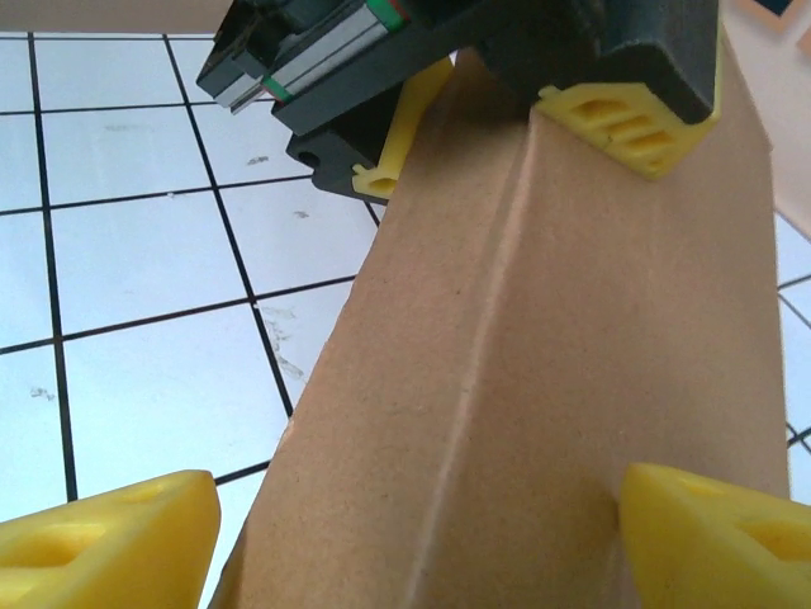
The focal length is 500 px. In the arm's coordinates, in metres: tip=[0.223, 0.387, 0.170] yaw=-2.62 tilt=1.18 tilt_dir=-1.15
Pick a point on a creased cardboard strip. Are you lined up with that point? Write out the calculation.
Creased cardboard strip: pixel (532, 382)
Going straight down, the gripper lands at: (416, 494)
Gap right in the image: about 0.016 m
Gap up in the image: about 0.013 m
Image right, in the arm's axes = (cos(yaw), sin(yaw)) = (cos(-2.62), sin(-2.62)) = (-0.867, -0.498)
Image up, in the arm's axes = (-sin(yaw), cos(yaw)) = (0.498, -0.867)
Move = gap right * image right + gap up * image up = 0.016 * (-0.867, -0.498) + 0.013 * (0.498, -0.867) = (-0.007, -0.019) m
Goal = tip + move = (0.223, 0.387) + (-0.007, -0.019) = (0.216, 0.368) m
Distance to move = sqrt((-0.007)^2 + (-0.019)^2) = 0.02025 m
Lined up (within 0.02 m)? 0.02025 >= 0.02, so no
